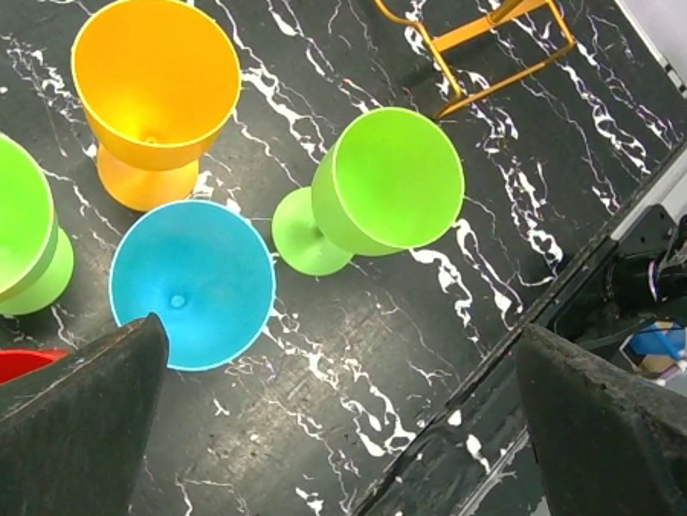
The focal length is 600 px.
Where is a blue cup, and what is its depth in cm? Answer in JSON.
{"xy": [194, 264], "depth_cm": 37.8}
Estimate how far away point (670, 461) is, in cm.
7.8
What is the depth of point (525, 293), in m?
0.559
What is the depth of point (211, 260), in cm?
36.4
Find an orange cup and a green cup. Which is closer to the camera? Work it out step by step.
Orange cup: at (153, 63), depth ≈ 34.8 cm
Green cup: at (383, 196), depth ≈ 41.1 cm
Compare the depths: 34.8 < 41.1
Closer: orange cup
